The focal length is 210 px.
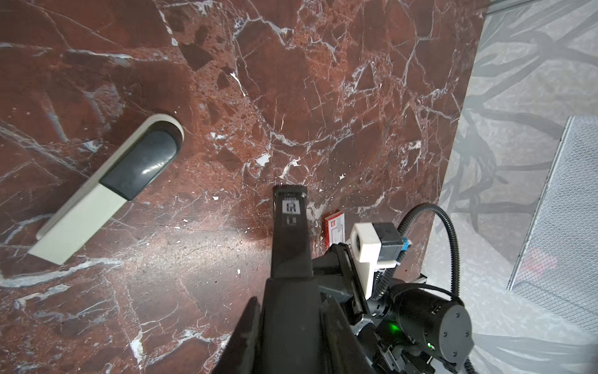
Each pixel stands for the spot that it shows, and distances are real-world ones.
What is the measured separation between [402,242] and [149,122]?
0.279 meters

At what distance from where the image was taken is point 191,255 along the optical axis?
27.0cm

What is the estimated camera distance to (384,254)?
23.1 centimetres

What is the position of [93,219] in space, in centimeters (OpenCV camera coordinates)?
(-16.9, 2.5, 17.3)

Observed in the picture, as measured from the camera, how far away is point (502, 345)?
56.4cm

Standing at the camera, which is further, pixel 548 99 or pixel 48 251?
pixel 548 99

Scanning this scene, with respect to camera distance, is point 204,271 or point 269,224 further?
point 269,224

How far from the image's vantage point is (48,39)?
0.167 meters

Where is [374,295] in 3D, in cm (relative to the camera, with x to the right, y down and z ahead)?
(9.7, 13.1, 27.8)

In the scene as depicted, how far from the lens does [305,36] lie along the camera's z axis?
285 millimetres

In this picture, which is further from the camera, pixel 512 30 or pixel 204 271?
pixel 512 30

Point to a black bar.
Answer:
(290, 236)

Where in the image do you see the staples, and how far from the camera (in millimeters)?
[334,225], 390 millimeters

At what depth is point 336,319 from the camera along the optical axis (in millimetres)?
78

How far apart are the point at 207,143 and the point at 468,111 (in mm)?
698

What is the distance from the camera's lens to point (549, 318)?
1.631ft

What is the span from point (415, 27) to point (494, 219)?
489 mm

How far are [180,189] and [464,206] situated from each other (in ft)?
2.355

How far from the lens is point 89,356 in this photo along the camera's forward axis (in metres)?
0.234
